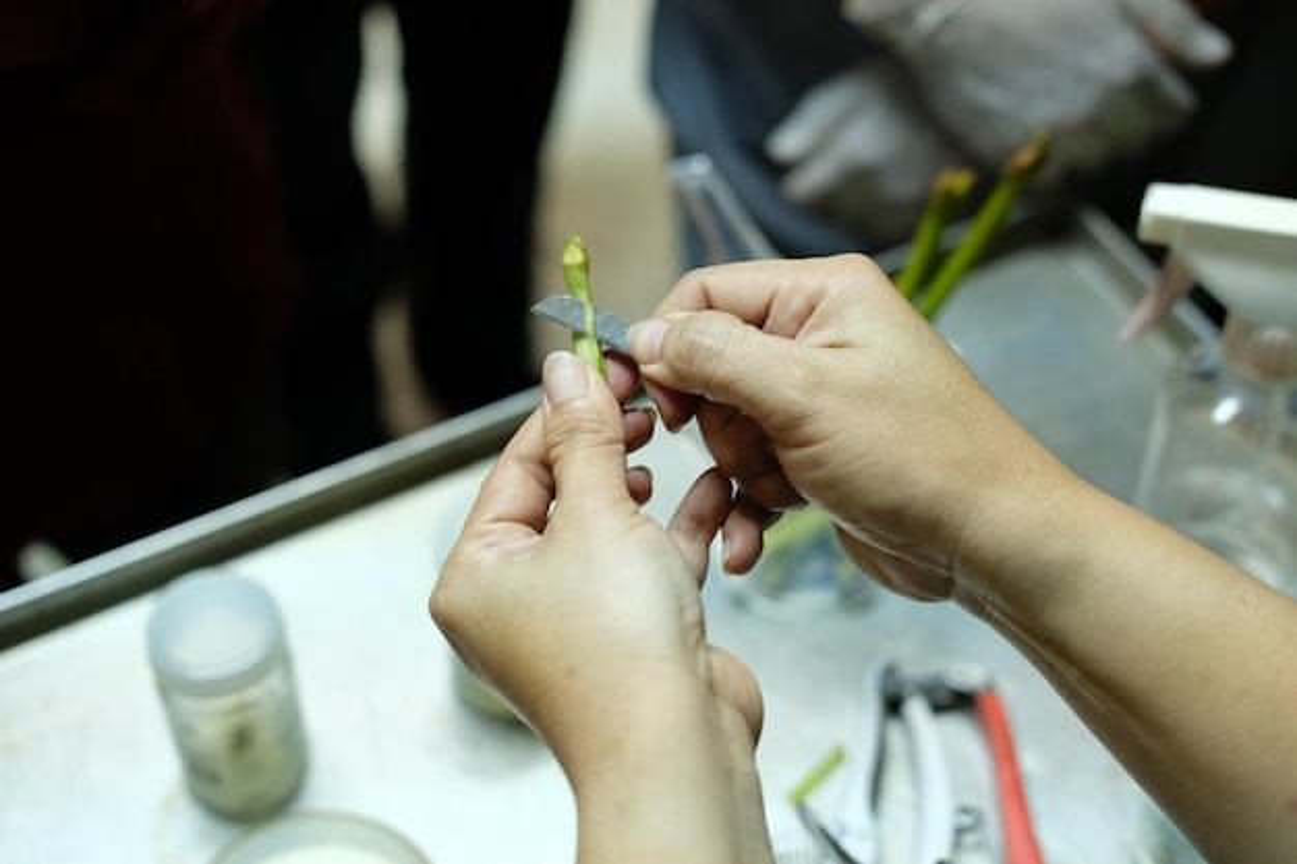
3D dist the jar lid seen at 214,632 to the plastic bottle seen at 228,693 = 3 cm
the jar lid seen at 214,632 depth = 82 cm
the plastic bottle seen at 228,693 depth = 81 cm
